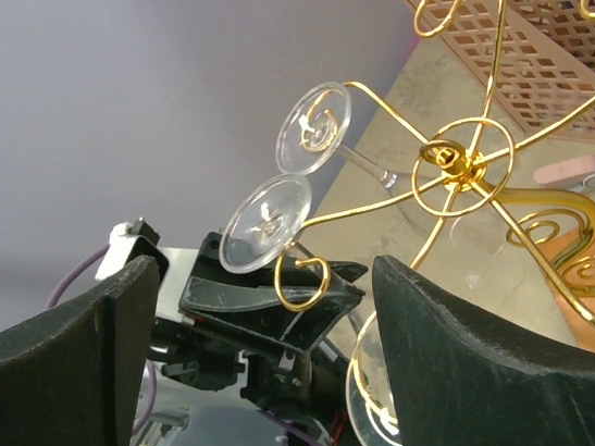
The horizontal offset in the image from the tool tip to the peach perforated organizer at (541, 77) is 26.7 centimeters to the right.
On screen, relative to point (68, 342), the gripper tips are higher.
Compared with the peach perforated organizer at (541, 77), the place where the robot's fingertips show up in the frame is lower.
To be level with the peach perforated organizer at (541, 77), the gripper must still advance 31.0 centimeters.
